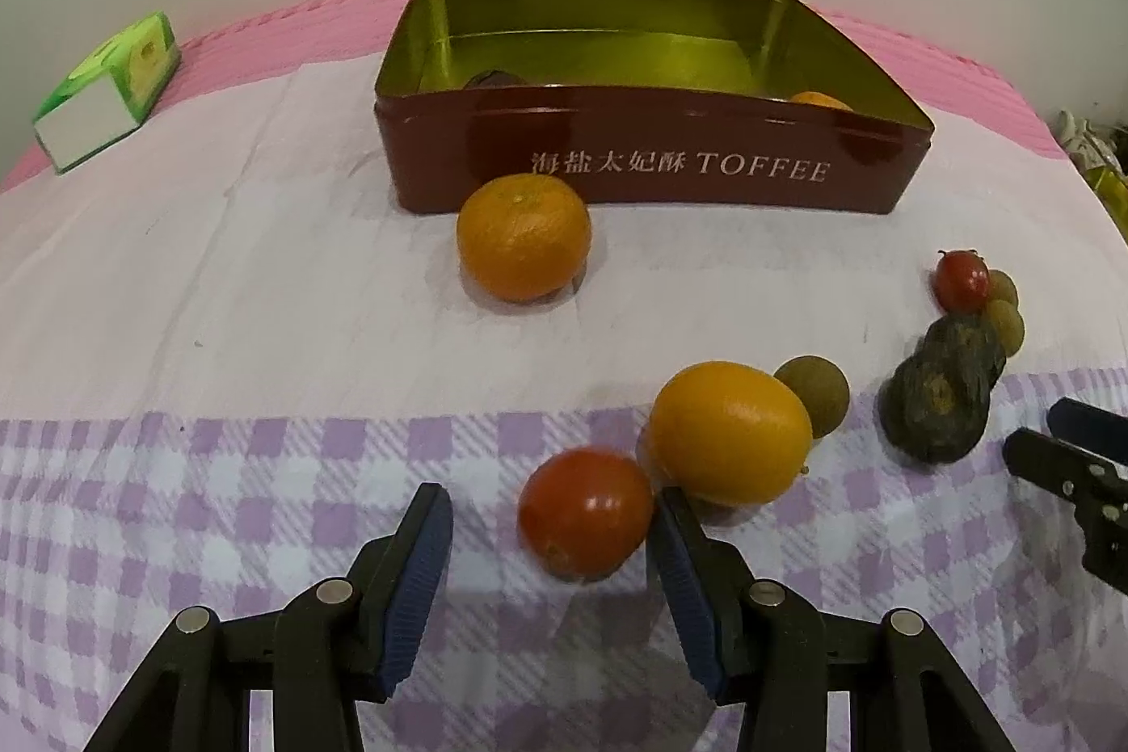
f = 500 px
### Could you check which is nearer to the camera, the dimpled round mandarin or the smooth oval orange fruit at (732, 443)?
the smooth oval orange fruit

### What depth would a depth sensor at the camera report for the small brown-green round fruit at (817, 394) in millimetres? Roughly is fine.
118 mm

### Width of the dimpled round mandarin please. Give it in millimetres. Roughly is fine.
39 mm

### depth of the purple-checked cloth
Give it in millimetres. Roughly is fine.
114 mm

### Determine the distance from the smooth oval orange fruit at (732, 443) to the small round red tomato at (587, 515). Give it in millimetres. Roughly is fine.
35 mm

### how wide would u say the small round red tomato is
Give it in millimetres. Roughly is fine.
30 mm

